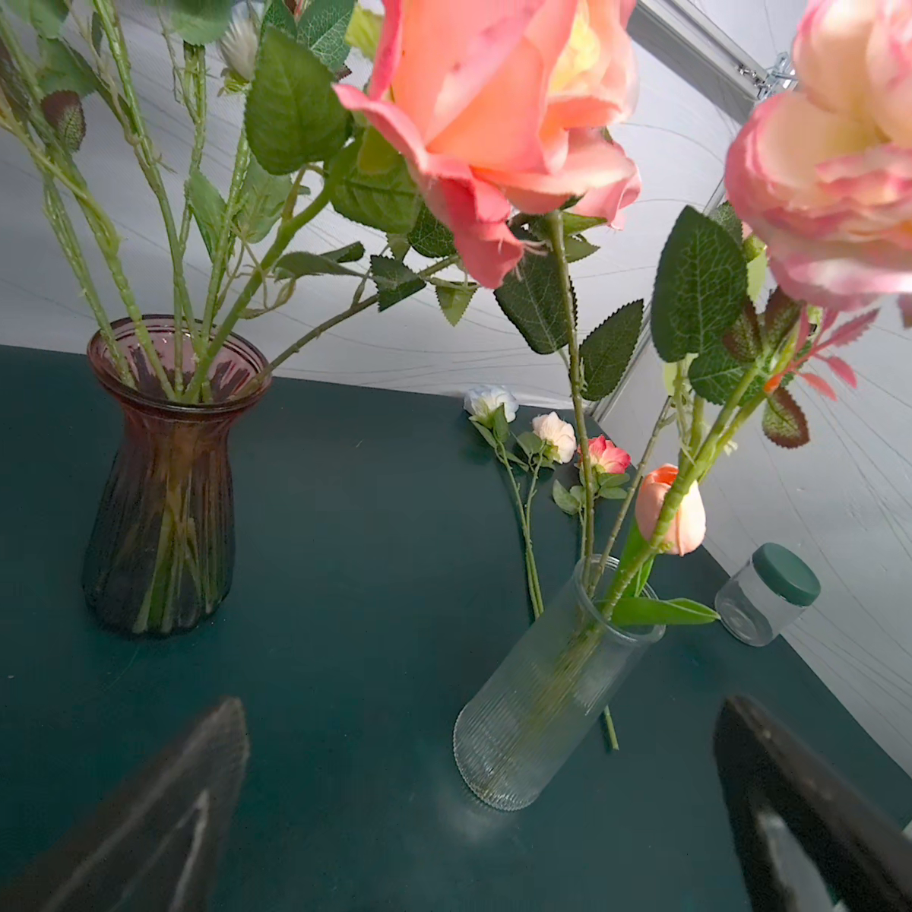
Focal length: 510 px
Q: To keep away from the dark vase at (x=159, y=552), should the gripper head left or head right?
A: right
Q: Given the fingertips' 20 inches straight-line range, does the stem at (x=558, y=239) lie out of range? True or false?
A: false
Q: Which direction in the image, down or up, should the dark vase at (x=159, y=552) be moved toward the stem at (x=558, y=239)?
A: up
